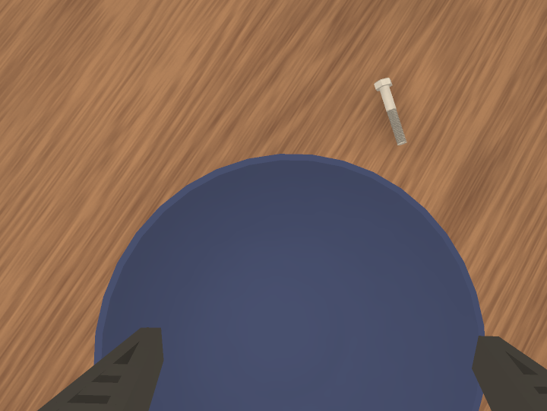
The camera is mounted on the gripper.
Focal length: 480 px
Question: need to line the fingers up with the bolt, which way, left or right?
Answer: Easy: right.

Question: left/right distance from the fingertips to the surface at <89, 2>
Answer: Just about 4.8 inches to the left.

Question: lateral delta fingertips to the surface at <118, 310>
Answer: Just about 3.1 inches to the left.

Question: Do I correct left or right to get aligned with the surface at <43, 310>?
Answer: For the surface at <43, 310>, it's left.

